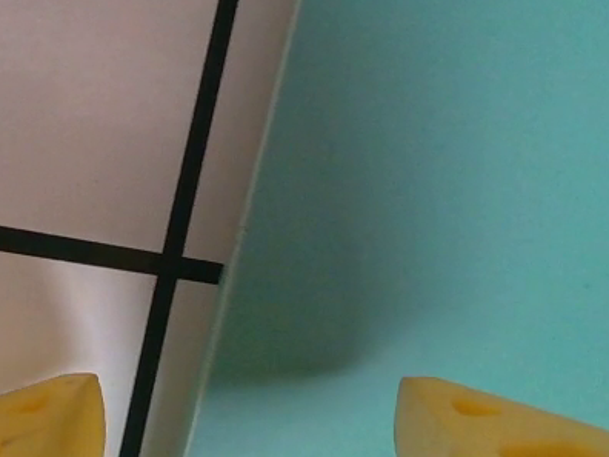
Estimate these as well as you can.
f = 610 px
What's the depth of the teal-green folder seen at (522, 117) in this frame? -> Close to 12.4 centimetres.
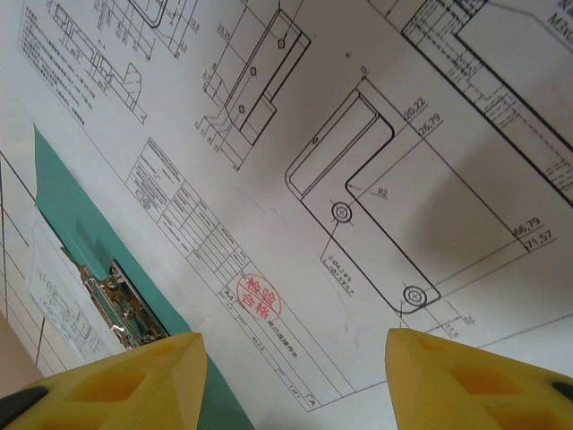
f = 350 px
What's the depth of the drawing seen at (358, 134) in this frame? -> Close to 10.7 centimetres.
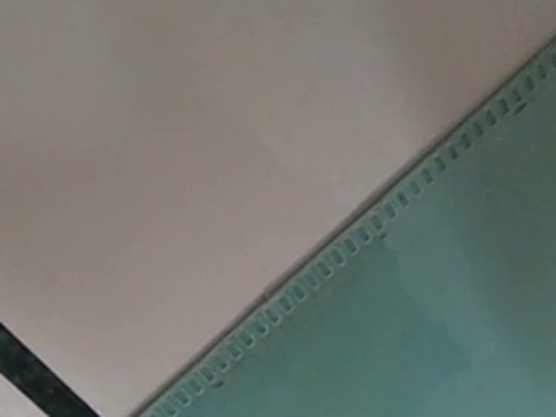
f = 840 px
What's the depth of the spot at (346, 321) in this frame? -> Close to 10.0 centimetres.
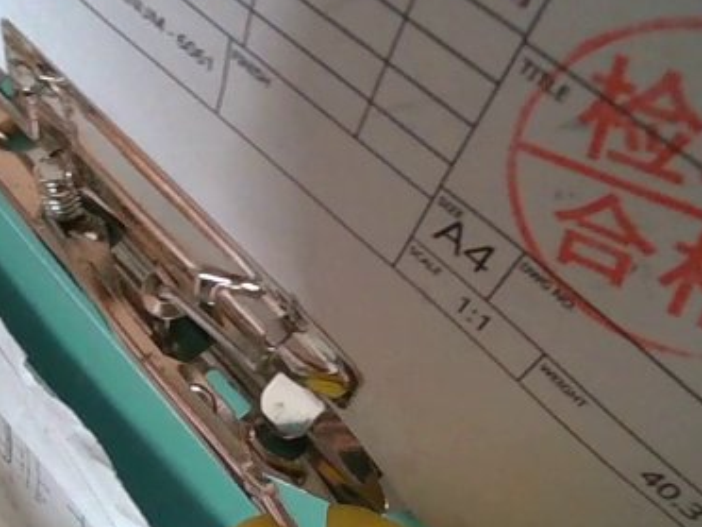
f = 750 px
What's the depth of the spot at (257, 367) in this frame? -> Close to 10.4 centimetres.
